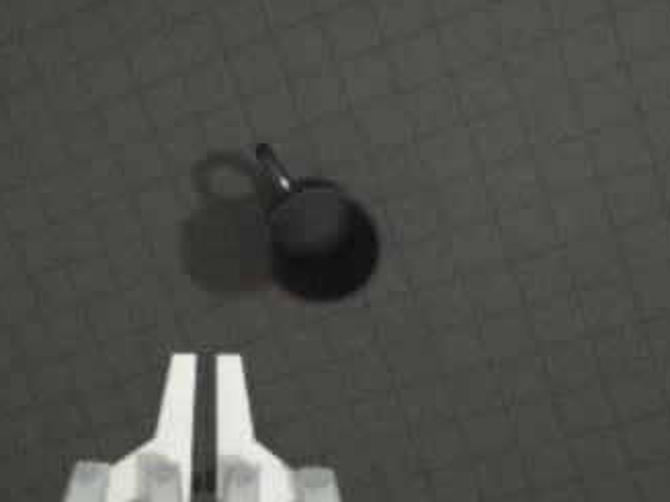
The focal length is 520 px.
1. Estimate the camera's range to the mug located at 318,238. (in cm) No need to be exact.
About 39 cm
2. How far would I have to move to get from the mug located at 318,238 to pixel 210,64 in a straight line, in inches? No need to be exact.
About 6 in
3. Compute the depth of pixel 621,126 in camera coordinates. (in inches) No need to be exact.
About 16 in
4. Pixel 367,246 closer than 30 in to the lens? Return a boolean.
True
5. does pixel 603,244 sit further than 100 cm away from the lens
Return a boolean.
False
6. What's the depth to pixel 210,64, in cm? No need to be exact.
About 35 cm
